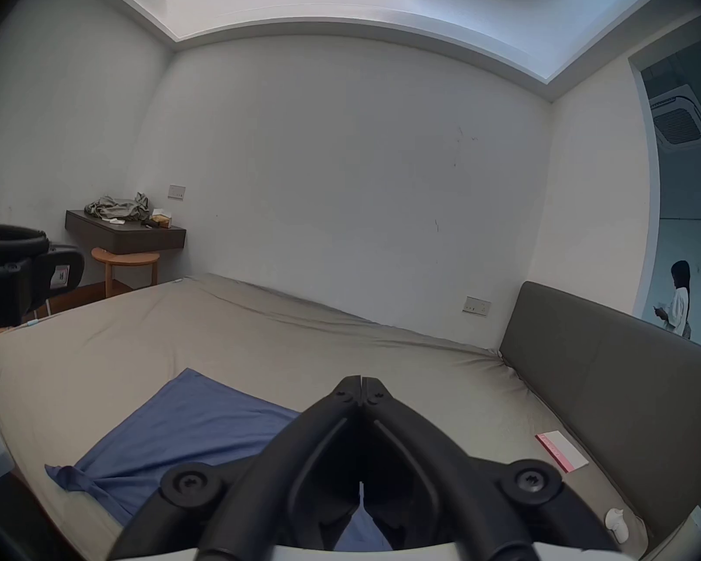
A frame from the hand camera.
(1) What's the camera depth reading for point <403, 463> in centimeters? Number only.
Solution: 6.2
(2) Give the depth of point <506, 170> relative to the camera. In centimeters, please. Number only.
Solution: 124.1
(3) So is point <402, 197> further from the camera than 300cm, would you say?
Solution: no
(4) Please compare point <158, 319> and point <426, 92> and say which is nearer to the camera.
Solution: point <158, 319>
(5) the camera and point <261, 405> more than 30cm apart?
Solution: yes
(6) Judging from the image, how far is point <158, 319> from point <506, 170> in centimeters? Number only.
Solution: 196.5
